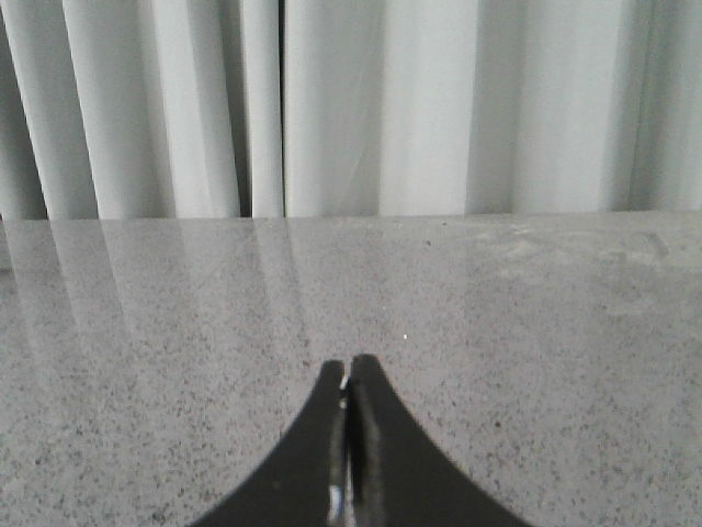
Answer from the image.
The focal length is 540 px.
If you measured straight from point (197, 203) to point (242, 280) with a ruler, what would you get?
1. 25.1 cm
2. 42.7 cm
1
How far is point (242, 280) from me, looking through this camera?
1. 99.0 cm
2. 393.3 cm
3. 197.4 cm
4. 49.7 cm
4
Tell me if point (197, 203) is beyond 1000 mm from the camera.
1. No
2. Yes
1
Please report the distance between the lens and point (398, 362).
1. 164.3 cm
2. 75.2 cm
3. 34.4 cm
3
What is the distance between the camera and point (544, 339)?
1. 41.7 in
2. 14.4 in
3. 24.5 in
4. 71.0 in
2
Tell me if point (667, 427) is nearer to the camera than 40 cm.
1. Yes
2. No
1
